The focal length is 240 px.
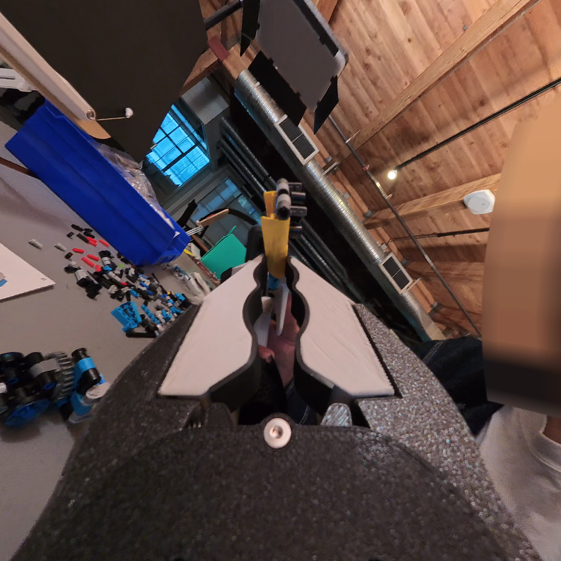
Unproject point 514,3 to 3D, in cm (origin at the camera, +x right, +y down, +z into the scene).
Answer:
(142.5, -169.2, 143.6)

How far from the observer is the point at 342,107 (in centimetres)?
325.0

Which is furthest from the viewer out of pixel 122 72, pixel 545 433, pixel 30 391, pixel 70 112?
pixel 122 72

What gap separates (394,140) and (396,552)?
383.5 cm

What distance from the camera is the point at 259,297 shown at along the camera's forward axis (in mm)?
102

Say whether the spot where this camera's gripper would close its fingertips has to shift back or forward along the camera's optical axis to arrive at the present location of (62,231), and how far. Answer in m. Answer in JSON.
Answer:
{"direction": "forward", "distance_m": 0.167}

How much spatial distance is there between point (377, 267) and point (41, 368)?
14.206ft

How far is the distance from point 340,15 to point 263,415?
3706 mm

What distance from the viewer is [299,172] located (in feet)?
12.34

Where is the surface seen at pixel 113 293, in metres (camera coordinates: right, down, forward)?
(-0.214, 0.017, 0.302)

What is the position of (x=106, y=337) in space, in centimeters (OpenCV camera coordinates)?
(-17.2, 5.7, 23.2)

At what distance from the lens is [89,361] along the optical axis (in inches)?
5.64

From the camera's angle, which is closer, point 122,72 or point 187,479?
point 187,479

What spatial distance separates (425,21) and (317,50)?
7.998ft

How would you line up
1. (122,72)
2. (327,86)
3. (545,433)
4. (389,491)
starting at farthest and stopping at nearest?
(327,86) → (122,72) → (545,433) → (389,491)

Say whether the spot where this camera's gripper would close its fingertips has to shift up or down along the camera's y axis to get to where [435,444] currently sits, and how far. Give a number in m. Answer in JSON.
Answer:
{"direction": "down", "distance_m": 0.052}

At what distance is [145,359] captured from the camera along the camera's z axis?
0.07m

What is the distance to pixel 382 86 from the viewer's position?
8.731 ft

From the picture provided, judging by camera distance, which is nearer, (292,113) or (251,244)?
(251,244)

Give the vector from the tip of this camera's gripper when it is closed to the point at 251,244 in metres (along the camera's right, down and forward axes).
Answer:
(-0.039, -0.033, 0.160)

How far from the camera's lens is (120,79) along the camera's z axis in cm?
32.8

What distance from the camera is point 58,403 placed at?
147 millimetres

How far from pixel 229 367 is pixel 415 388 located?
0.172ft

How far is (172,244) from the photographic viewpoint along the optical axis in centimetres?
62.3

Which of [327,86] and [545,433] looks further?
[327,86]

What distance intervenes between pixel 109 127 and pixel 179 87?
7.07 inches

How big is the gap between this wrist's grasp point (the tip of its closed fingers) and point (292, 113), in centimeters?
86.0
